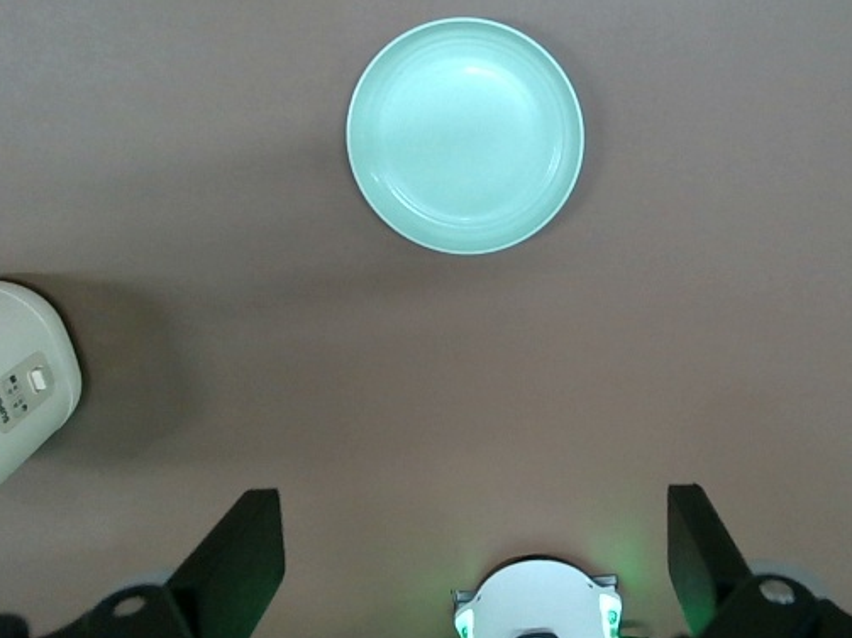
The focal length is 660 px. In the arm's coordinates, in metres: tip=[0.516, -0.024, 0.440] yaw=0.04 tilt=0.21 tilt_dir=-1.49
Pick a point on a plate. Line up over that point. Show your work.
Plate: at (464, 127)
Where the gripper would land: (507, 151)
Offset right in the picture ≈ -0.036 m
Offset up in the picture ≈ 0.022 m
Picture right, in the arm's axes = (cos(yaw), sin(yaw)) = (cos(0.04), sin(0.04)) = (0.999, 0.040)
Picture up, in the arm's axes = (-sin(yaw), cos(yaw)) = (-0.040, 0.999)
Move = offset right × picture right + offset up × picture up = -0.036 × (0.999, 0.040) + 0.022 × (-0.040, 0.999) = (-0.037, 0.021) m
Goal = tip + move = (0.516, -0.024) + (-0.037, 0.021) = (0.479, -0.003) m
Length of the move = √((-0.037)² + 0.021²) = 0.043 m
Lined up before the move (within 0.02 m)? 0.043 ≥ 0.02, so no
